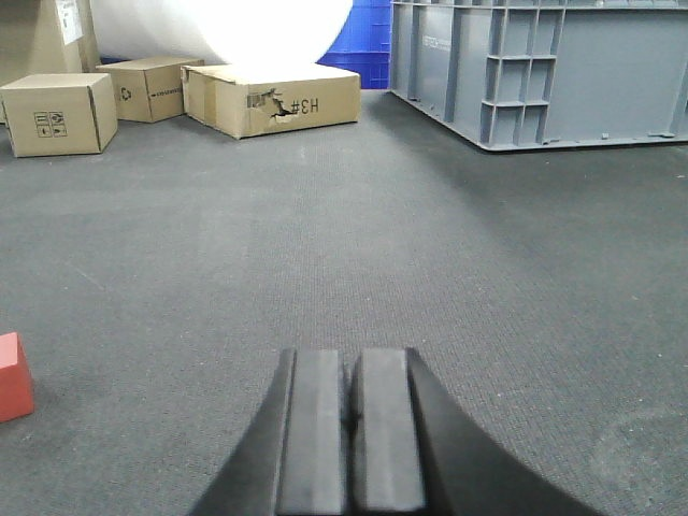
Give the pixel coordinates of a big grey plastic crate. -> 543,70
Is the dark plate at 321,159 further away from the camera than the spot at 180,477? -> I don't see any dark plate in this image.
